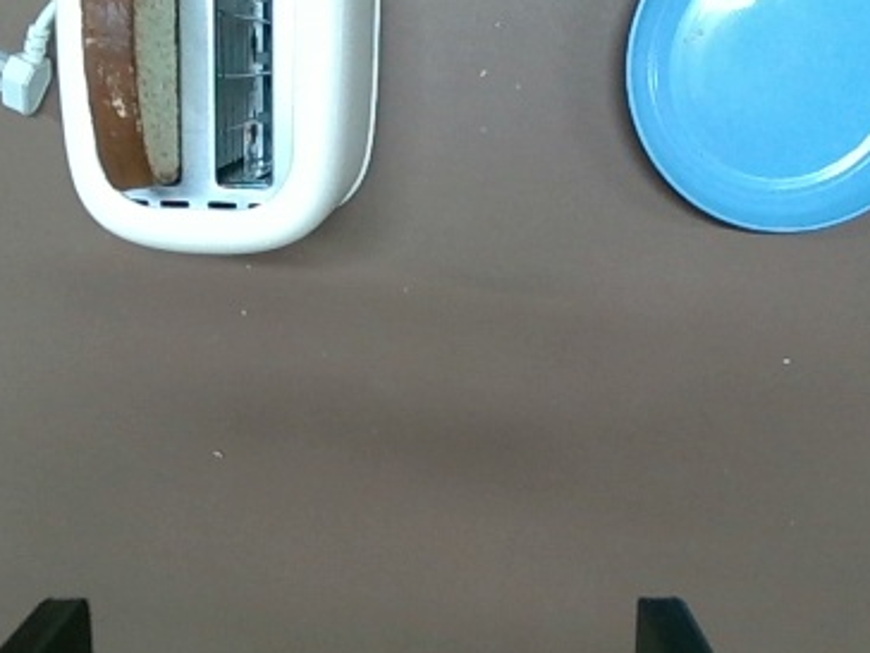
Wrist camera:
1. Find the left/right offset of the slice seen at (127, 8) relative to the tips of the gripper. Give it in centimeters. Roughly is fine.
left by 10 centimeters
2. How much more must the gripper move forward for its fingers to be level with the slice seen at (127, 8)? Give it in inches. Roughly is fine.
7 inches
